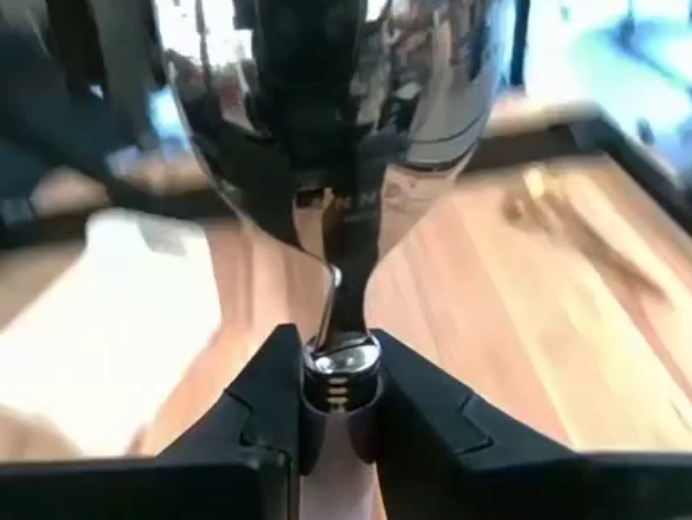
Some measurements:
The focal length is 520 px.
Taking depth into account, point <142, 210> and the shiny silver spoon seen at <323, 65> are 23 in apart.
In camera coordinates, the shiny silver spoon seen at <323, 65> has a depth of 3 in.
From where the picture was taken, point <541, 297> is about 19 in away.
Point <155, 254> lies at roughly 20 in from the camera.
Between point <252, 144> and point <529, 176>, the object deeper in the scene is point <529, 176>.
Point <104, 34> and point <529, 176> are 20 in apart.
The camera is separated from point <142, 210> by 23 in.
